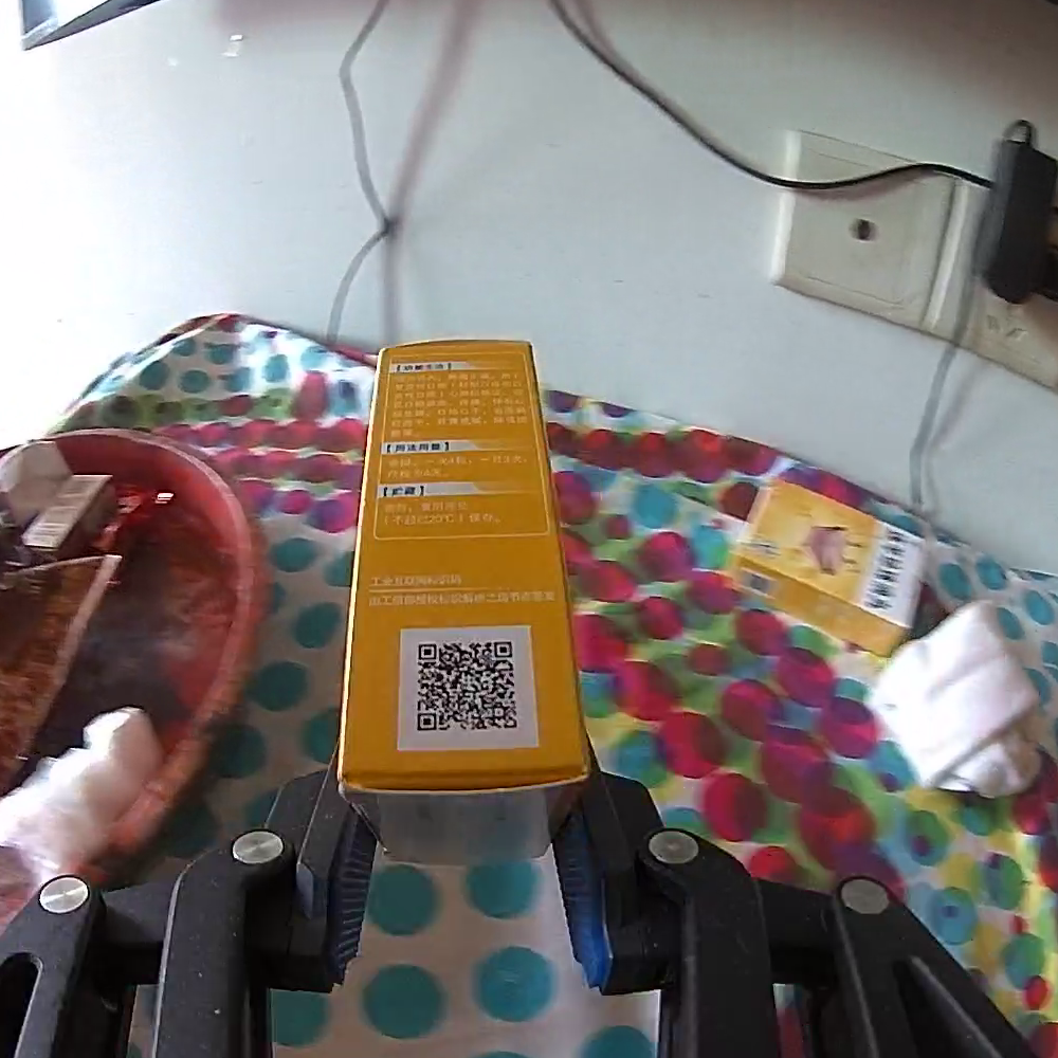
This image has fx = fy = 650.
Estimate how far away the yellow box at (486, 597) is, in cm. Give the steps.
Actual size ≈ 2.9 cm
Edges: (350, 615), (568, 587)
Size in the image = √((568 - 350)² + (615 - 587)²) = 220 px
Distance = focal length · actual size / size in the image = 650 · 2.9 / 220 = 8.6 cm
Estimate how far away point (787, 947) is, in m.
0.062
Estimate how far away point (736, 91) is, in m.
0.235
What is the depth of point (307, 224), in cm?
40.9
